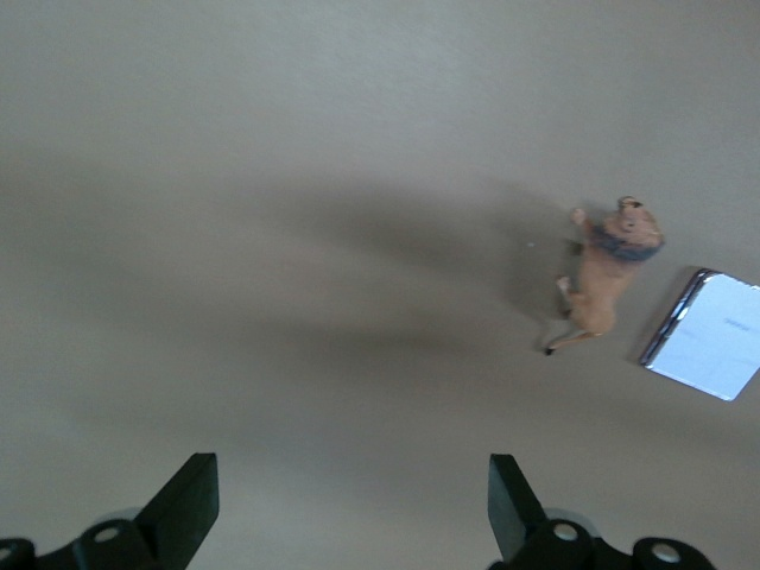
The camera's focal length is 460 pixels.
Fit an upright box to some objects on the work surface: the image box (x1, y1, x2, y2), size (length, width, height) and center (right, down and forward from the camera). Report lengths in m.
- brown lion figurine: [545, 196, 664, 355], [0.105, 0.036, 0.072], [0.137, -0.007, 0.297] m

